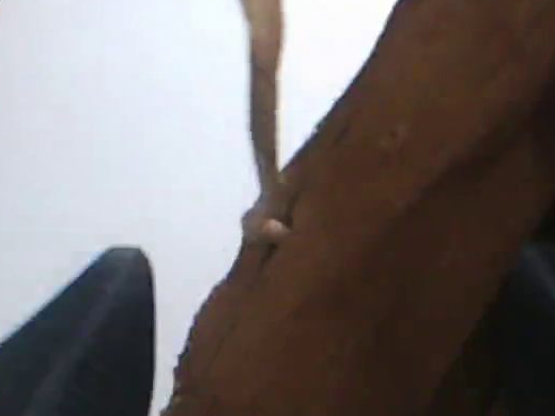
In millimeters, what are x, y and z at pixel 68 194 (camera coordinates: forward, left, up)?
(506, 107, 8)

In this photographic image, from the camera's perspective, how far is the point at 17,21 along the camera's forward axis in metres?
0.547

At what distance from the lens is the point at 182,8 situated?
20.28 inches

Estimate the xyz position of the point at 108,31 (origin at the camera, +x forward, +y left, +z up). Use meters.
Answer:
(0.526, 0.093, 0.097)

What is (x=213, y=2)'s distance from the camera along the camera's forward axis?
0.510 metres

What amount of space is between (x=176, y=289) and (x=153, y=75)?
0.116 meters

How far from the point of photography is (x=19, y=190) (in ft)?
1.691

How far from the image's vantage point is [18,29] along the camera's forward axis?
545mm

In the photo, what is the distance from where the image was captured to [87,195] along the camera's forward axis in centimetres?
50.3

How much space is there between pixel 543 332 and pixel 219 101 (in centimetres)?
39.6

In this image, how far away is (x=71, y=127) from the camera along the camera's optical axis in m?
0.517

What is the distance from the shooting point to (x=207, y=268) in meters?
0.472

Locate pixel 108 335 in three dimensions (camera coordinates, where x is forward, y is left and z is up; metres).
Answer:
(0.109, 0.018, -0.014)

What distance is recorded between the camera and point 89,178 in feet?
1.655
